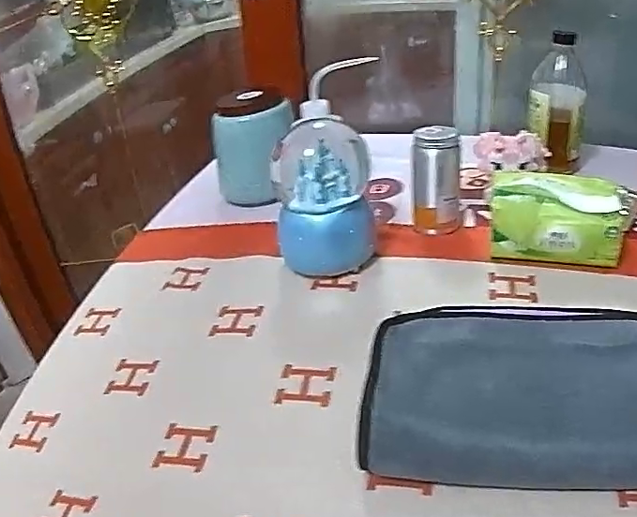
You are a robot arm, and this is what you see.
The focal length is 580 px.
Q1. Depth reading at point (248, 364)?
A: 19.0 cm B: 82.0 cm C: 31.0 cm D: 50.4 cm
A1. D

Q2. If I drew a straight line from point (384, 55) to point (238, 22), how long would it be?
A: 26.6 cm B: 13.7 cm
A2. A

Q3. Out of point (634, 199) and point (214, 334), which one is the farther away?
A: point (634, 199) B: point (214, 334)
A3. A

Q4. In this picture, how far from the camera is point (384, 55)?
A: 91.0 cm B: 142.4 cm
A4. A

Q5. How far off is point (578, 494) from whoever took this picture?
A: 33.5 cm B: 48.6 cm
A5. A

